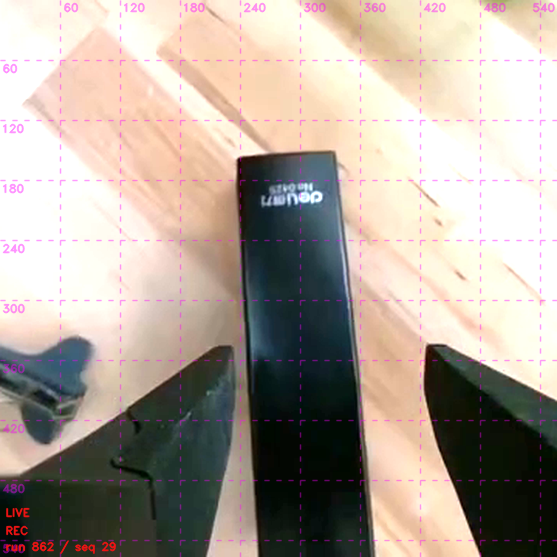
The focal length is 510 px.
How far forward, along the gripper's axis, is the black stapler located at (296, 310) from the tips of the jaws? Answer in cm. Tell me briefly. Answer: Still 2.1 cm.
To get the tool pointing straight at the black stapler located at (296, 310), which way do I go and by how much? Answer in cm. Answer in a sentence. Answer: The offset is 0.9 cm left and 0.4 cm up.
